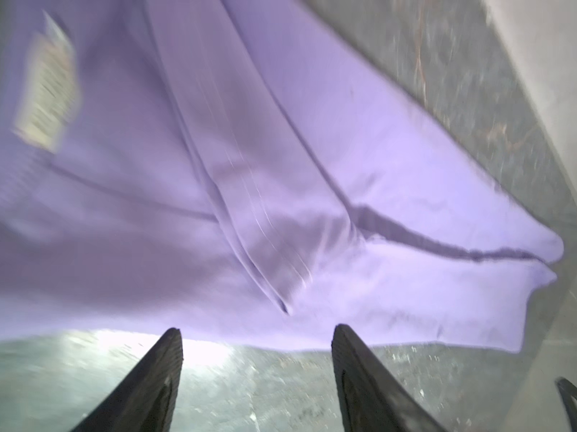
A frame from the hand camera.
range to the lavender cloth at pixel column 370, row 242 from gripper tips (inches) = 5.3
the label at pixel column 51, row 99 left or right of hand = left
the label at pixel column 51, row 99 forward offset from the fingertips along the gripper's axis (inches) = 2.0
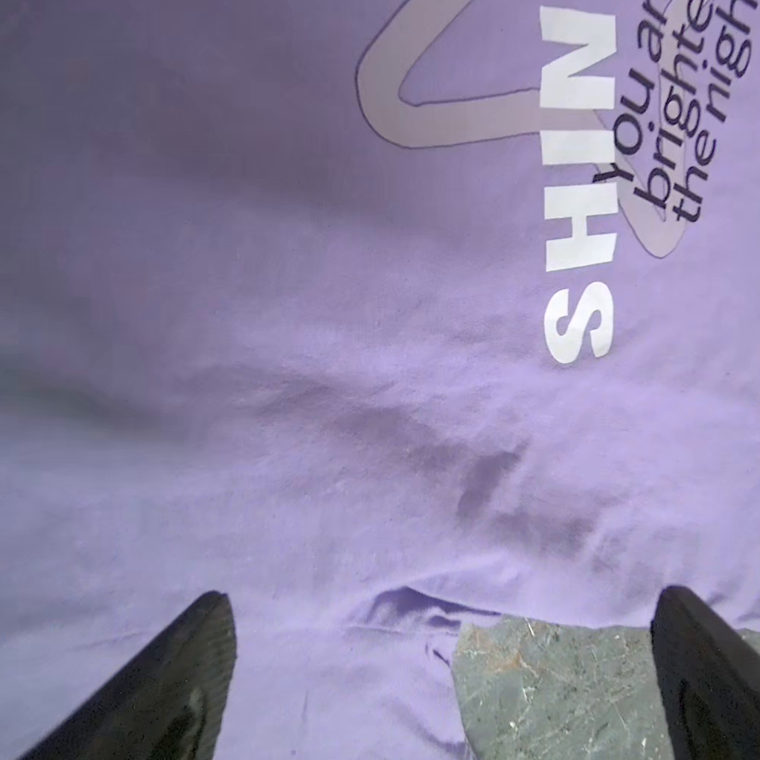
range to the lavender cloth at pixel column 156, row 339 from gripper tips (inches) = 3.7
